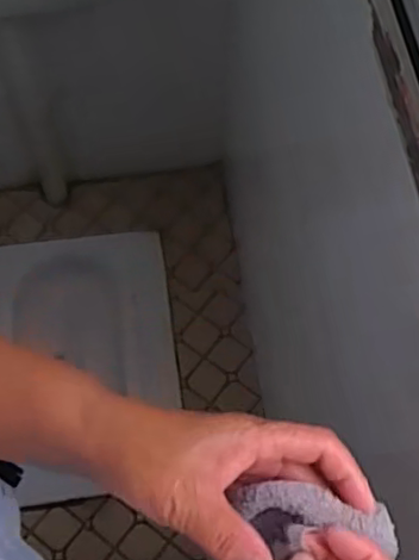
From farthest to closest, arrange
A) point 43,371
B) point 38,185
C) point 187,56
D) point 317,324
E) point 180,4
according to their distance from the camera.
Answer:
point 38,185
point 317,324
point 187,56
point 180,4
point 43,371

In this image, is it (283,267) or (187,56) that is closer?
(187,56)

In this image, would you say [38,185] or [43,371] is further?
[38,185]

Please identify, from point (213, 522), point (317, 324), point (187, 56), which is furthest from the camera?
point (317, 324)

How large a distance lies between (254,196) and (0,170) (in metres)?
0.549

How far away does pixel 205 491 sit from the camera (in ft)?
1.198

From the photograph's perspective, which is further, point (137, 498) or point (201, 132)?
point (201, 132)

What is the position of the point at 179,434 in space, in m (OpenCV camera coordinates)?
(-0.015, 0.078, 0.378)

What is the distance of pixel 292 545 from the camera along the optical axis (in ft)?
1.246

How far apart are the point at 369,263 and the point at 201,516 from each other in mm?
1212

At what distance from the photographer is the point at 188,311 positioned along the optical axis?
1.570 meters

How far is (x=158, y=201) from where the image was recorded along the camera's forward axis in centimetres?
167.9

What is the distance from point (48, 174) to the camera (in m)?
1.676

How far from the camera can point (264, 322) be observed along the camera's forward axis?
5.087 ft

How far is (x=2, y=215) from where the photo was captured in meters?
1.719

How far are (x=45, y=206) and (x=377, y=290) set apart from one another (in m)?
0.757

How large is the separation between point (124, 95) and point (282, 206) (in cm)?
39.8

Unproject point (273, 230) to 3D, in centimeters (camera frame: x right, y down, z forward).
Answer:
(13.5, -10.3, 159.2)

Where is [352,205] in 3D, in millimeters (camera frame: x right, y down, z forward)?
(296, -152, 1556)

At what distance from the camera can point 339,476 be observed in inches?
15.57

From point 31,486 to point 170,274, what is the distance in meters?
0.514

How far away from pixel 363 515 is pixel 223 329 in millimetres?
1165

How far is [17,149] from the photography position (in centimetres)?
157.5
